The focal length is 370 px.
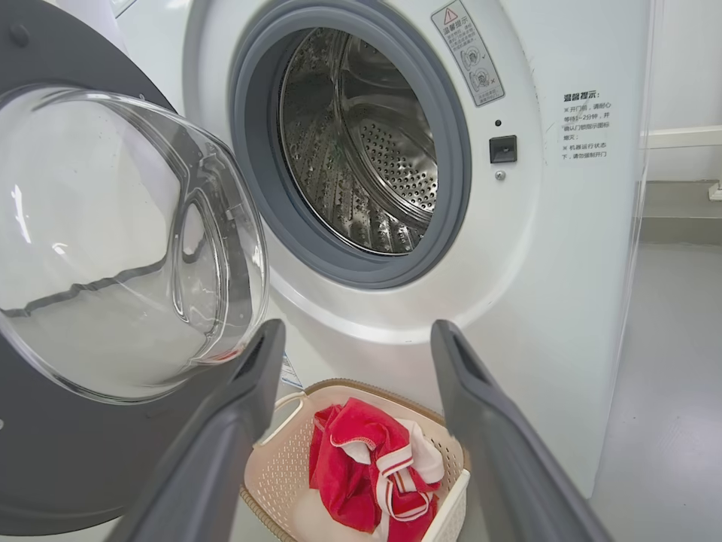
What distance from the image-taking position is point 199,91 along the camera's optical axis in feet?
1.606

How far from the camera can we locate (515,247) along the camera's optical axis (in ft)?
1.183

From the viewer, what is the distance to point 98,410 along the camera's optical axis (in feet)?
0.909

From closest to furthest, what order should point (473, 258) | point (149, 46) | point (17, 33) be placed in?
point (17, 33)
point (473, 258)
point (149, 46)

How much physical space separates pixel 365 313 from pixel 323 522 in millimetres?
303

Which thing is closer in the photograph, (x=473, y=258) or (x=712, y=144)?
(x=473, y=258)

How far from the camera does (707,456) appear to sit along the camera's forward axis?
0.505m

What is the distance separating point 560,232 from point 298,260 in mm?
370

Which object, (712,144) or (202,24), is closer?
(202,24)

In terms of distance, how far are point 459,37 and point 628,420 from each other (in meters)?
0.605

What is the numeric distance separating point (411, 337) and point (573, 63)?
1.136ft

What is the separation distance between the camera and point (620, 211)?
283 mm

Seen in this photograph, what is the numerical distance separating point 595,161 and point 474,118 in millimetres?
102

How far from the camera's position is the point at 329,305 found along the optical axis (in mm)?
581

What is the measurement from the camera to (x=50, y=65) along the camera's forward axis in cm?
28.2

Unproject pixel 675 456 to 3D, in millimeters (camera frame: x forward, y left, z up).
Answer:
(515, -437, -258)

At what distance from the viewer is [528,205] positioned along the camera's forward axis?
0.333 metres

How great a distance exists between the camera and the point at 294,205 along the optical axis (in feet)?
1.894

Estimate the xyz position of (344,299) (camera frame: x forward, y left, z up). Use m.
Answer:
(0.560, 0.027, -0.042)

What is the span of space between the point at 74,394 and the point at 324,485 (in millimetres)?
333

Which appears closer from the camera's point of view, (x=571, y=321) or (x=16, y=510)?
(x=16, y=510)

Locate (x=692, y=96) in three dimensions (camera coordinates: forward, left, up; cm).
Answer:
(88.9, -80.1, 42.1)

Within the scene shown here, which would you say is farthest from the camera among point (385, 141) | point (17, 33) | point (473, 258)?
point (385, 141)
